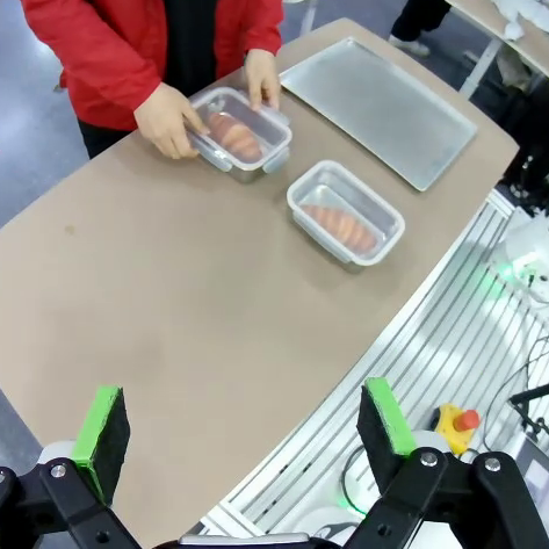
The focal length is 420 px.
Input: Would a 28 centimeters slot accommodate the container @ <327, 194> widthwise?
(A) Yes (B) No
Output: A
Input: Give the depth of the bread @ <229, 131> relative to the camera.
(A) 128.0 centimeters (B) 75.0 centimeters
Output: B
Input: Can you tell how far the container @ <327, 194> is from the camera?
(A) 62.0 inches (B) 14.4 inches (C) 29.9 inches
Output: C
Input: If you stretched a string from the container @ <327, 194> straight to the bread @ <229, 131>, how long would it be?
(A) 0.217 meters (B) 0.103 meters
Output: A
